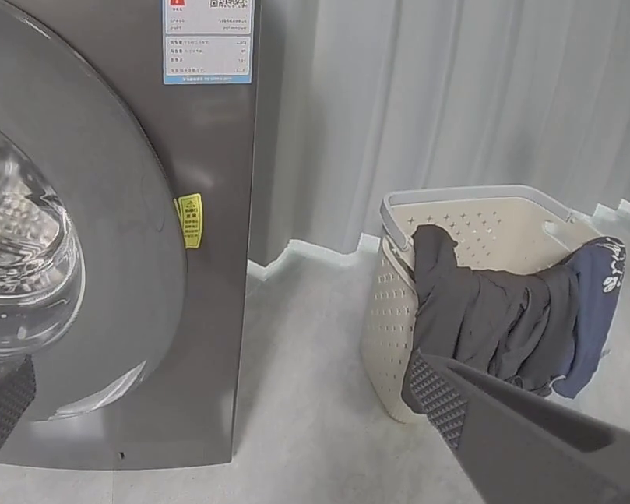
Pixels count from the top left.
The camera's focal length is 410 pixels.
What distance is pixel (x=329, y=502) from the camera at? 61.9 centimeters.
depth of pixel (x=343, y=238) 114.1 centimeters.
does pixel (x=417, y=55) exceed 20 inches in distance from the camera Yes.
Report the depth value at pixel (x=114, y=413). 47.1 centimeters.
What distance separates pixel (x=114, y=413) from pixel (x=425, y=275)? 43.6 centimeters.
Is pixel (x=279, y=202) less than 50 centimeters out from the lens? No.
